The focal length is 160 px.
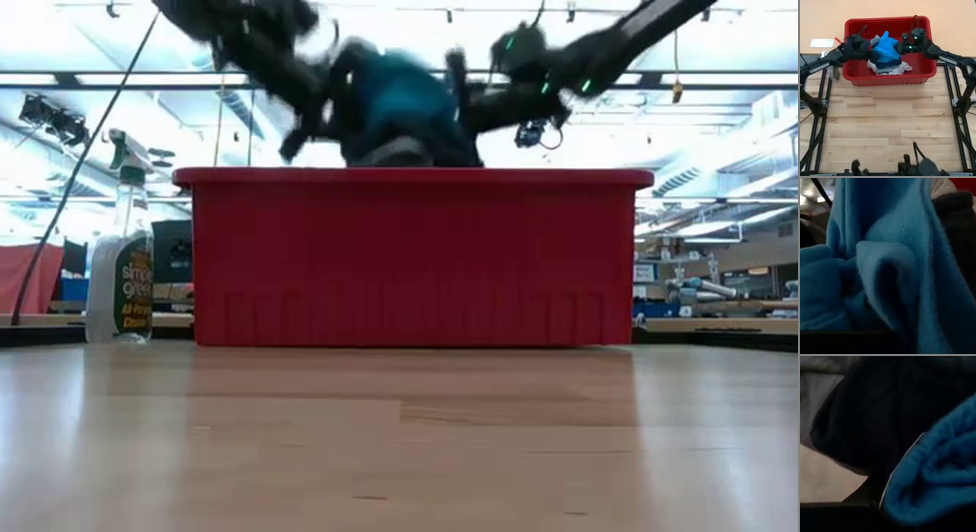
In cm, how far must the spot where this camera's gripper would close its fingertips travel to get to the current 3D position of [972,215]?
5.7

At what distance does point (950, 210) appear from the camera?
8.5 cm

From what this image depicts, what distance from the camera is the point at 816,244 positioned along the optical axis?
23.0cm

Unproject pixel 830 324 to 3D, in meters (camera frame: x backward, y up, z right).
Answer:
(-0.084, -0.029, -0.028)

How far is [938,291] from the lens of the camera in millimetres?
63

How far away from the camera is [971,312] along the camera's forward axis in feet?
0.200

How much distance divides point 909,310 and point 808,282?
5.4 centimetres

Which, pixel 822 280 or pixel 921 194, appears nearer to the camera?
pixel 921 194

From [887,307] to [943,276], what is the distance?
2.8cm

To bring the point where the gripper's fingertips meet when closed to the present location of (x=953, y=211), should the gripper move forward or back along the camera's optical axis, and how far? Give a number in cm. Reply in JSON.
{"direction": "back", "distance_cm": 2.1}

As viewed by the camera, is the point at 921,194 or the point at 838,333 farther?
the point at 921,194

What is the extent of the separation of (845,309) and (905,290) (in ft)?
0.138

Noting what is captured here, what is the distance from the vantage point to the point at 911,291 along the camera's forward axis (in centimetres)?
6.4

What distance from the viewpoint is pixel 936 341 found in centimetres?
6.0

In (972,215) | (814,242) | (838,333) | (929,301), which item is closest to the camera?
(838,333)

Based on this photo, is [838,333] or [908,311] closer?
[838,333]

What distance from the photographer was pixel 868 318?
8.7 cm

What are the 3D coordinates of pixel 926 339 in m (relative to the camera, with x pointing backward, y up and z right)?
(-0.061, -0.029, 0.015)

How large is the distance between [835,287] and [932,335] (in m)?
0.058

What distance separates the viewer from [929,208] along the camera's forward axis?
6.5 cm

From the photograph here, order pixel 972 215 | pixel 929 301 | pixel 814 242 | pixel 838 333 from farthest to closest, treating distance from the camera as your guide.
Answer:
pixel 814 242 > pixel 972 215 > pixel 929 301 > pixel 838 333

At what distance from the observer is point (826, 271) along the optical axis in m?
0.093

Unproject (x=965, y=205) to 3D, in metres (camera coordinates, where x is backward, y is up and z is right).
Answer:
(-0.083, 0.034, 0.043)

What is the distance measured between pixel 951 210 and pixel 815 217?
0.655ft

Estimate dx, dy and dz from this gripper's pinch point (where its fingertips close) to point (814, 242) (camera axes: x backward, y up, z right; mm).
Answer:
(-123, 50, -124)
